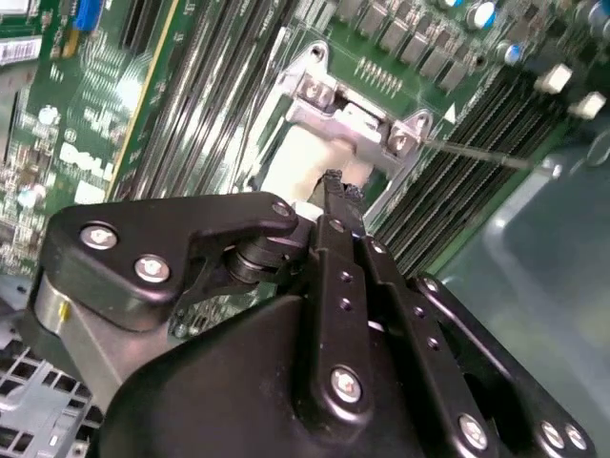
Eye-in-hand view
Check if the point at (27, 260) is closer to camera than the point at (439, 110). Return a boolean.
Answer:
False
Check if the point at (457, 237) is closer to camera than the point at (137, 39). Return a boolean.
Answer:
False
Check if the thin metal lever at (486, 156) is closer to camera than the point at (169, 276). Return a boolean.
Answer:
False
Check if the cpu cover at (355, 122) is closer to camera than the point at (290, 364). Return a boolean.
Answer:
False
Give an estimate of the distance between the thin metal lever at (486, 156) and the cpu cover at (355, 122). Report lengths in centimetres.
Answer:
About 6.7 cm, straight-line.
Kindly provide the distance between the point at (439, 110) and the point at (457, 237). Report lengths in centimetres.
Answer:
Estimated: 7.0 cm.
